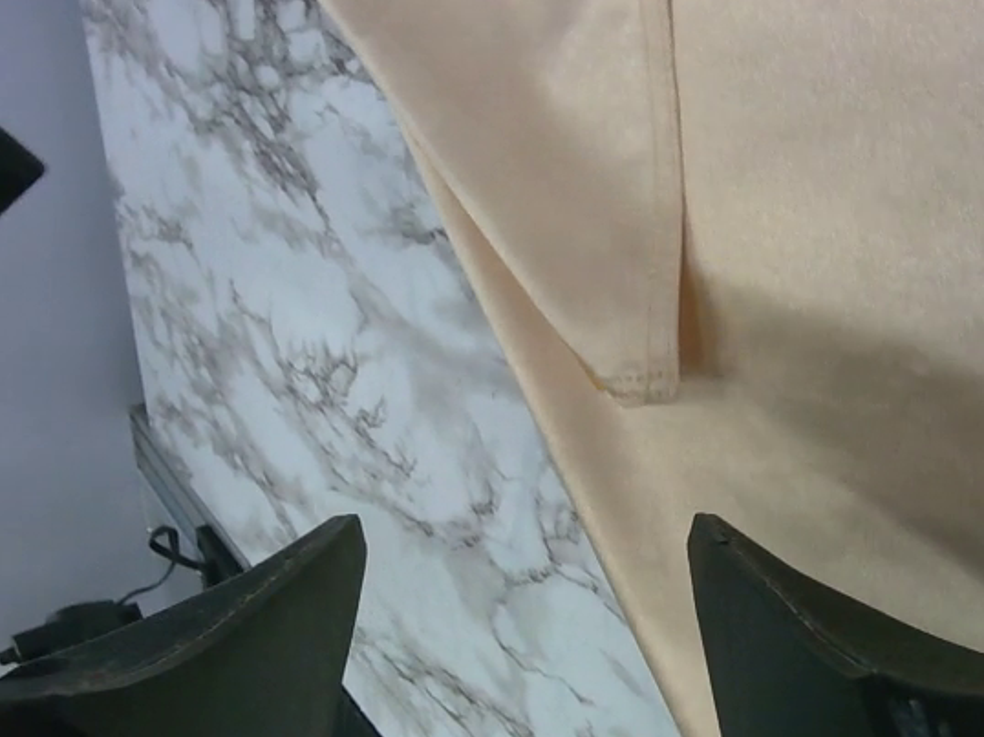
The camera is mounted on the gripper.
With the gripper as reference, the cloth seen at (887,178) sits to the right.
Looking through the camera, the cloth is about 5 in away.
